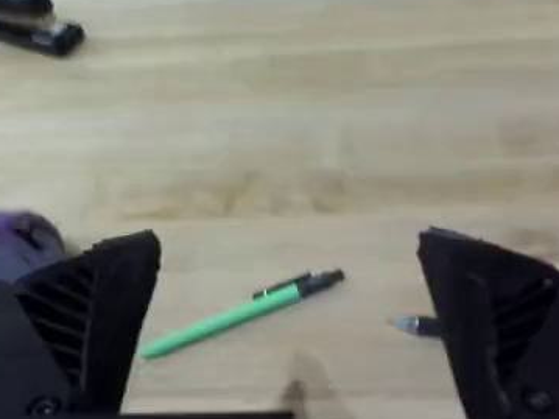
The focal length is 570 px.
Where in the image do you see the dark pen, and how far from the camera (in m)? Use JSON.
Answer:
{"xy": [413, 326], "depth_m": 0.368}

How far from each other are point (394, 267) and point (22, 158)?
0.335m

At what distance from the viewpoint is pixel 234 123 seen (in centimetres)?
49.4

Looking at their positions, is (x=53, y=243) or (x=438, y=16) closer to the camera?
(x=53, y=243)

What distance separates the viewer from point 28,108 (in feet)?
1.765

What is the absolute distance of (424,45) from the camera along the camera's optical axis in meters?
0.520

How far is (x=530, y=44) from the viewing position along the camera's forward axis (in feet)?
1.655

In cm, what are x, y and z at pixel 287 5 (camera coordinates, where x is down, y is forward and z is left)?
(-20.9, 58.0, -0.8)

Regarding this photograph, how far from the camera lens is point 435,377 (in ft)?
1.153

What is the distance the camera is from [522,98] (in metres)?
0.469

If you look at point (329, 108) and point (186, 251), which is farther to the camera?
point (329, 108)

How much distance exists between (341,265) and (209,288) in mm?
95

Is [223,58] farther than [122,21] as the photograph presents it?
No

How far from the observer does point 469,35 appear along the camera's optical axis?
1.710 feet

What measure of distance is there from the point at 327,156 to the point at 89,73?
26.0cm

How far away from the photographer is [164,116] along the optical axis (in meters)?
0.510

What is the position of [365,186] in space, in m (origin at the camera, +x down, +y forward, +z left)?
(-0.018, 0.439, -0.066)

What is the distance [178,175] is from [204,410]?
192 millimetres
